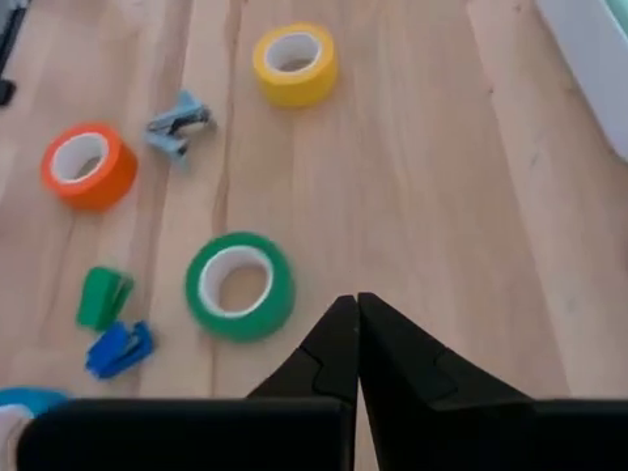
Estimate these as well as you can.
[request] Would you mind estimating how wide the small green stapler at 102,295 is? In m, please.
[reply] 0.026 metres.
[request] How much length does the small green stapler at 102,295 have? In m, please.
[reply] 0.039 metres.
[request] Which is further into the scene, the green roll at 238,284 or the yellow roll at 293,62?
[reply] The yellow roll.
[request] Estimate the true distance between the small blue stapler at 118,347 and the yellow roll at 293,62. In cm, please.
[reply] 24.1 centimetres.
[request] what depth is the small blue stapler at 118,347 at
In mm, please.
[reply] 240 millimetres.
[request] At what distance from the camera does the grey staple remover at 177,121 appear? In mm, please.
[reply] 305 millimetres.
